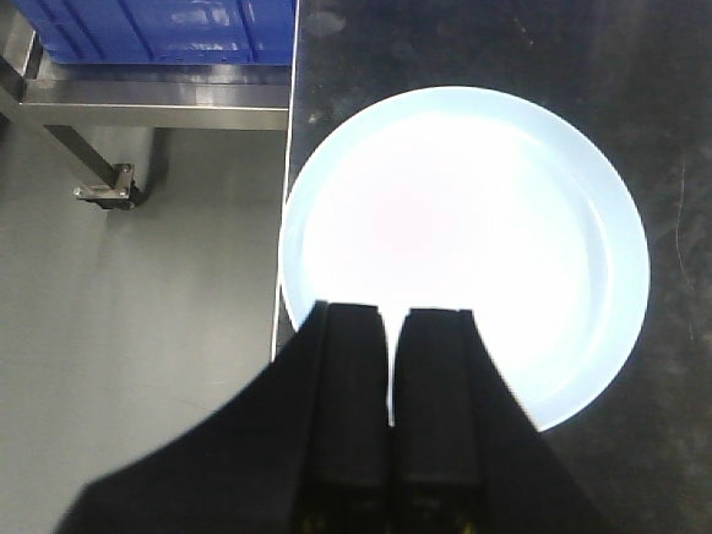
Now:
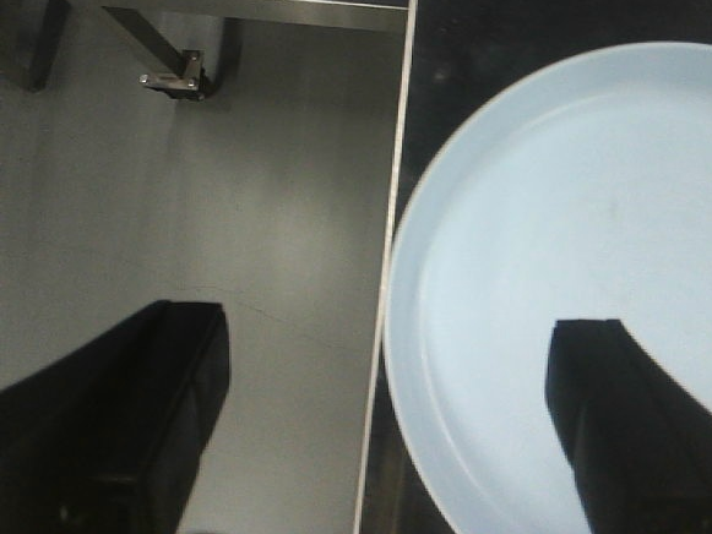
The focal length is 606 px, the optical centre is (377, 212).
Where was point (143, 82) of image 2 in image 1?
[77, 195]
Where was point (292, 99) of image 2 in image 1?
[218, 203]
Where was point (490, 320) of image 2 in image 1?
[353, 265]
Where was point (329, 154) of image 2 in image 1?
[255, 249]
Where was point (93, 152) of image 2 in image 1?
[24, 266]
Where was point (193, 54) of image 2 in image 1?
[124, 167]
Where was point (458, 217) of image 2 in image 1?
[328, 201]
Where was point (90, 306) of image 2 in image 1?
[18, 419]
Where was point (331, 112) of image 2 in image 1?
[255, 211]
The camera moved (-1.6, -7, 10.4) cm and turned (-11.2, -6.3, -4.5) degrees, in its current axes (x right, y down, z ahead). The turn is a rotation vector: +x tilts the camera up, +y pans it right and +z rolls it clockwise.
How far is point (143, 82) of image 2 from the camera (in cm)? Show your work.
In image 1: (77, 195)
Lens distortion: small
With the camera's turn undone = (77, 195) rotated by (11.2, 6.3, 4.5) degrees = (156, 57)
Shift in y = 57 − 82 = -25 px
Pixels from centre = 57 − 212 = -155 px
Depth = (focal length × move down − pixels from centre × move ahead) / shift = (606 × (-7) − (-155) × 10.4) / (-25) = (-4242 − (-1612)) / (-25) = -2630 / (-25) = 105.2 cm
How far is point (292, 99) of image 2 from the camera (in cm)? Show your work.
In image 1: (218, 203)
Lens distortion: small
With the camera's turn undone = (218, 203) rotated by (11.2, 6.3, 4.5) degrees = (291, 74)
Shift in y = 74 − 99 = -25 px
Pixels from centre = 74 − 212 = -138 px
Depth = (focal length × move down − pixels from centre × move ahead) / shift = (606 × (-7) − (-138) × 10.4) / (-25) = (-4242 − (-1435.2)) / (-25) = -2806.8 / (-25) = 112.3 cm
